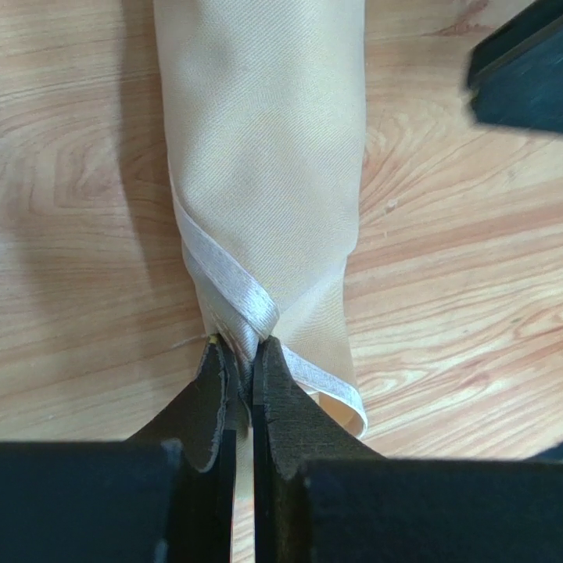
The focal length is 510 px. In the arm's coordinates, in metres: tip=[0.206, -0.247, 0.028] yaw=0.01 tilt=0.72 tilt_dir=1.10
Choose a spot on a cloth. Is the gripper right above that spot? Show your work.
Cloth: at (262, 57)
Where the gripper would land: (223, 328)
Gap right in the picture ≈ 0.003 m
Gap up in the picture ≈ 0.080 m
Picture right, in the arm's axes = (cos(yaw), sin(yaw)) = (cos(0.01), sin(0.01)) = (1.000, 0.010)
Picture up, in the arm's axes = (-sin(yaw), cos(yaw)) = (-0.010, 1.000)
Move = gap right × picture right + gap up × picture up = 0.003 × (1.000, 0.010) + 0.080 × (-0.010, 1.000) = (0.002, 0.080) m
Goal = tip + move = (0.206, -0.247) + (0.002, 0.080) = (0.208, -0.167) m
Distance to move = √(0.002² + 0.080²) = 0.080 m
Lined up (within 0.02 m)? 0.080 ≥ 0.02, so no
